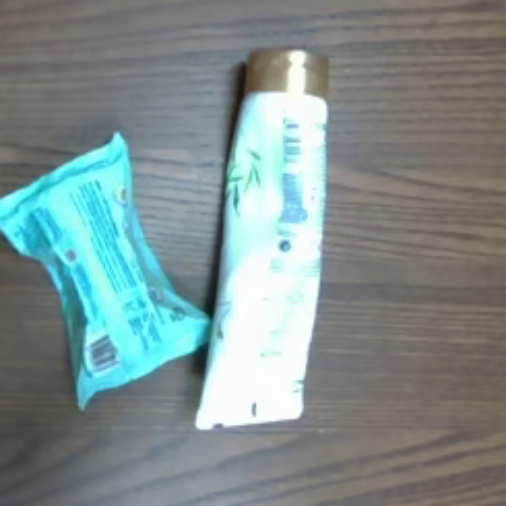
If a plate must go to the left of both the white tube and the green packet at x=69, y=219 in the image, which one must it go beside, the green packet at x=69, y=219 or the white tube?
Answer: the green packet
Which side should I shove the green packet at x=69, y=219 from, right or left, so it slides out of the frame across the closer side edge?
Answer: right
